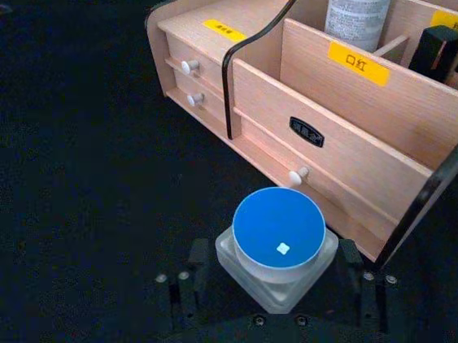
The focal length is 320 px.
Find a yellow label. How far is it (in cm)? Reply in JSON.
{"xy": [340, 54], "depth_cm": 23.6}
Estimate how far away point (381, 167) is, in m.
0.186
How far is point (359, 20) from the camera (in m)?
0.231
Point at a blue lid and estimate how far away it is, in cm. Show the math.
Pixel: (279, 224)
Edges: (233, 227), (324, 227)
Apparent size = 324 - 233 = 91 px
True size ≈ 5.2 cm
Distance = focal length × true size / apparent size = 320 × 5.2 / 91 = 18.3 cm
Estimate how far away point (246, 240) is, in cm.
17.8
